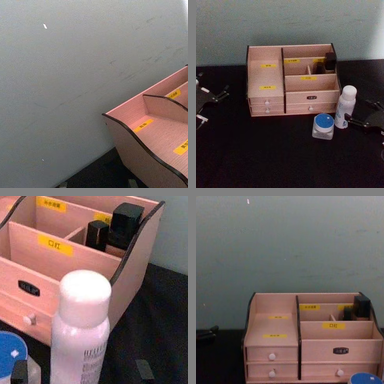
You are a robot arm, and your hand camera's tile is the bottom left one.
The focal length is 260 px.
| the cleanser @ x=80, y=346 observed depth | 0.183 m |
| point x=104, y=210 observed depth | 0.385 m |
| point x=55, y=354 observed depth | 0.201 m |
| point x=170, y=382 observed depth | 0.295 m |
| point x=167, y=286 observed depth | 0.438 m |
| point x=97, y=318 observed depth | 0.175 m |
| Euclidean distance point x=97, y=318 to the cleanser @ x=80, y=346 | 0.024 m |
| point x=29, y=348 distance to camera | 0.311 m |
